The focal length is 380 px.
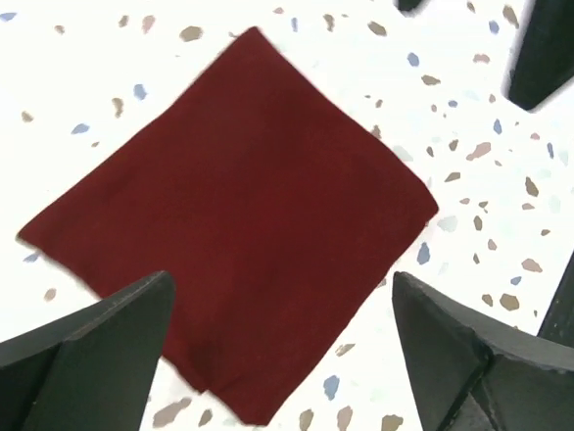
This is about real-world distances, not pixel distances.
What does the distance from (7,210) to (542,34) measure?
35.3 cm

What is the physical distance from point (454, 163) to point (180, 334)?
0.280 meters

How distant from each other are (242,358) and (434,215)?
0.665 feet

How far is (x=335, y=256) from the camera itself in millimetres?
316

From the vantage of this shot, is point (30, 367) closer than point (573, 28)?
Yes

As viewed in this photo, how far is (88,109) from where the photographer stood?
0.323 meters

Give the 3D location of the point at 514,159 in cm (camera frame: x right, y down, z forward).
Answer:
(21.8, -5.4, 35.4)

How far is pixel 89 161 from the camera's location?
31.5 cm

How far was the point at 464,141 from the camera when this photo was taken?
352mm

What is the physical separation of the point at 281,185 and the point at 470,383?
254mm

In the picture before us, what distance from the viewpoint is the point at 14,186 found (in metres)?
0.306

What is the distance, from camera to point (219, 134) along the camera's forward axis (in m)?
0.325

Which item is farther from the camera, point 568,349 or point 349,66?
point 349,66

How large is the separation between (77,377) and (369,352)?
261mm

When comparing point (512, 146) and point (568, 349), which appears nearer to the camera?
point (568, 349)

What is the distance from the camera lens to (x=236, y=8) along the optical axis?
1.160 feet

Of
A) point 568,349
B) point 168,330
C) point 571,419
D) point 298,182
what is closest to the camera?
point 571,419

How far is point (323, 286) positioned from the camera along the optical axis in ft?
1.022

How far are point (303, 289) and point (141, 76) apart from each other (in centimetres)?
22.8

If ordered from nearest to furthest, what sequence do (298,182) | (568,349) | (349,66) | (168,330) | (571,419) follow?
1. (571,419)
2. (568,349)
3. (168,330)
4. (298,182)
5. (349,66)

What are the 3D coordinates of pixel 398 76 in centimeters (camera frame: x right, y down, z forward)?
(10.6, -13.2, 35.8)

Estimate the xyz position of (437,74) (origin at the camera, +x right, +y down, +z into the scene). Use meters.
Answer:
(0.146, -0.136, 0.363)

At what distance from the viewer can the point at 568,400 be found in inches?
2.01
